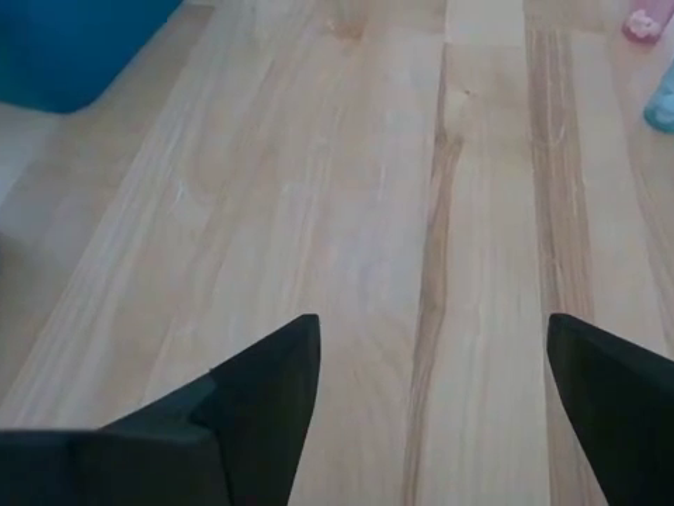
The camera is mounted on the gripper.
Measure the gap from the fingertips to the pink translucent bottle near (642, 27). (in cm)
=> 25.0 centimetres
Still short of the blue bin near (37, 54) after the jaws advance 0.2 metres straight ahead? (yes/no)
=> No
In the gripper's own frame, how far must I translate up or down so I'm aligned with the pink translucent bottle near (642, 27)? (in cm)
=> Up 9.1 centimetres
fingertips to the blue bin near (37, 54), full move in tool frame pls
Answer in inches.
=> Left 6.6 inches, up 2.8 inches, forward 4.6 inches
